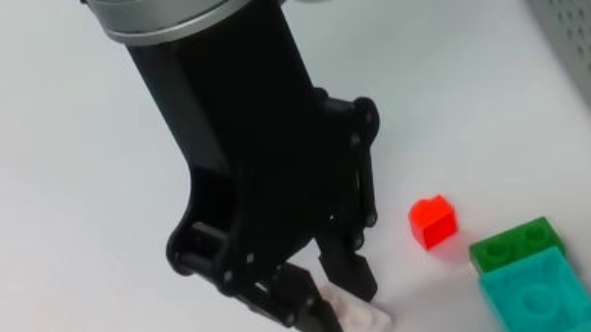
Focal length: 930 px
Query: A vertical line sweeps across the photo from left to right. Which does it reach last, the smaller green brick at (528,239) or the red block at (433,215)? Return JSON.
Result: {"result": "the smaller green brick"}
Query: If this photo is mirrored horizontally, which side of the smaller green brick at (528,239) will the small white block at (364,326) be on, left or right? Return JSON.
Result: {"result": "right"}
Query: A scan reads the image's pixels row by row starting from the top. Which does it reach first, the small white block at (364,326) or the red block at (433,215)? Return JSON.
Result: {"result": "the red block"}
